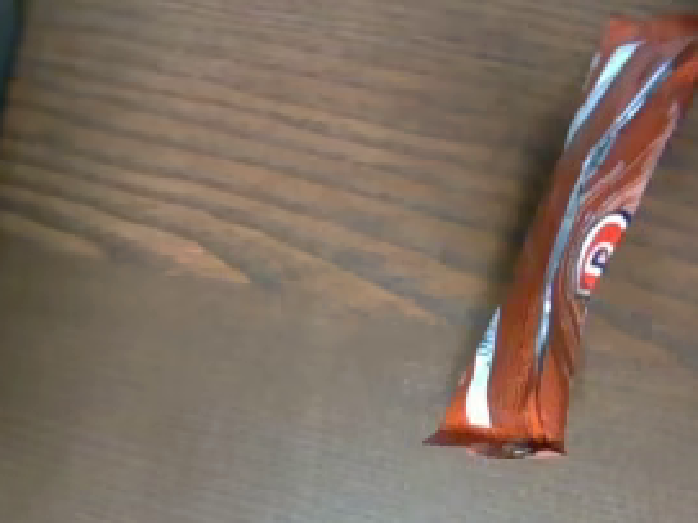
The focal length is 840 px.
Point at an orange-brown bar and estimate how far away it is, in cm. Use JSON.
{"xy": [503, 416], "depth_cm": 26.8}
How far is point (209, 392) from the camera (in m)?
0.327
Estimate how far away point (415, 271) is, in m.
0.321
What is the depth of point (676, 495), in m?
0.302
